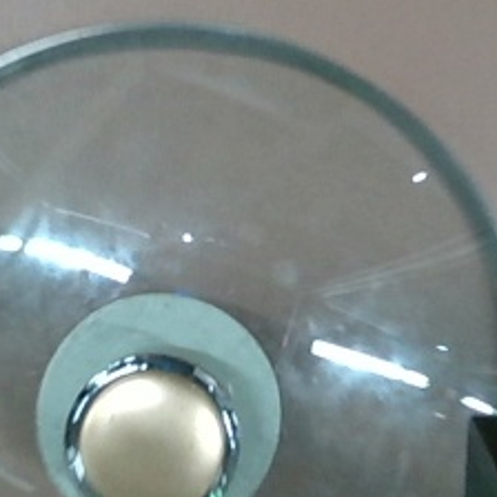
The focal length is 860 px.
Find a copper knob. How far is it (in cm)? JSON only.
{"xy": [151, 438], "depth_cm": 21.5}
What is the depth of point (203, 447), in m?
0.217
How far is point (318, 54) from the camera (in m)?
0.289
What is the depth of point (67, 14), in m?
0.284
